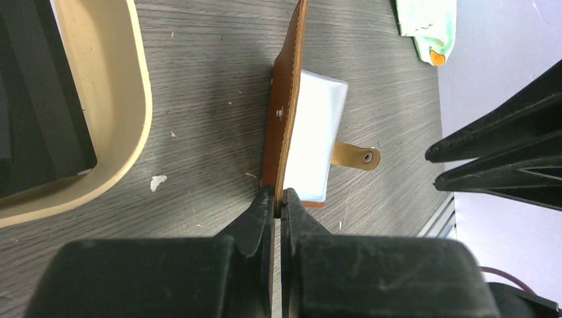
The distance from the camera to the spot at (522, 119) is 0.145 m.
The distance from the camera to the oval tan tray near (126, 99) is 0.118 m.
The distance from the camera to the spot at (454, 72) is 0.507 m.
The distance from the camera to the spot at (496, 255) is 0.548 m.
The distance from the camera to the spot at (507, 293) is 0.286 m.
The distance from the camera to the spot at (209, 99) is 0.176 m.
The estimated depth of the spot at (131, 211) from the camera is 0.144 m.
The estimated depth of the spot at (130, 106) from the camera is 0.115 m.
